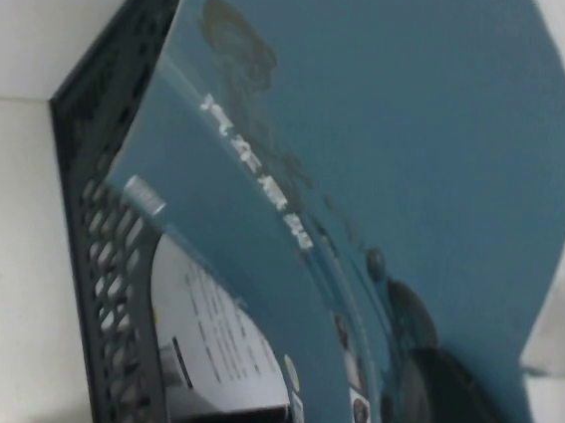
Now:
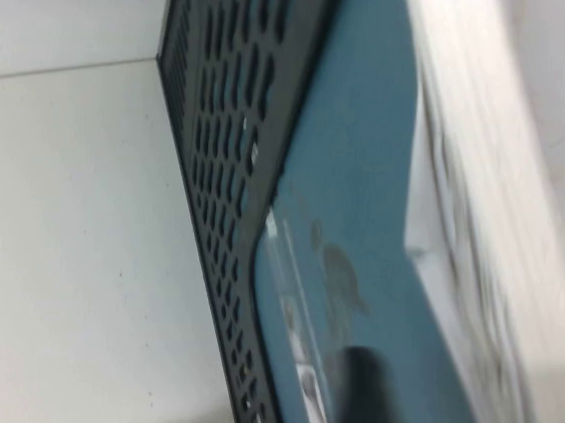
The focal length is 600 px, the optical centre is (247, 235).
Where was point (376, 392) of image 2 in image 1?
on the gripper
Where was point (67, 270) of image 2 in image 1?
out of view
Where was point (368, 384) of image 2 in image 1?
on the gripper
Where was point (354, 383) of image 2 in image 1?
on the gripper
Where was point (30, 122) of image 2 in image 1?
out of view
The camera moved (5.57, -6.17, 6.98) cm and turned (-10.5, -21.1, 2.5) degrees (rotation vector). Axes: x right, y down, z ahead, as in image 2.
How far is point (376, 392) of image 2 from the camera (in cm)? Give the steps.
Same point in image 1: it moves with the camera, so can't triangulate
Depth by eye ≈ 8.9 cm
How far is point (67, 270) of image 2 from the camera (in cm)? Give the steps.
Same point in image 1: out of view, so can't triangulate
Depth by eye ≈ 37.3 cm
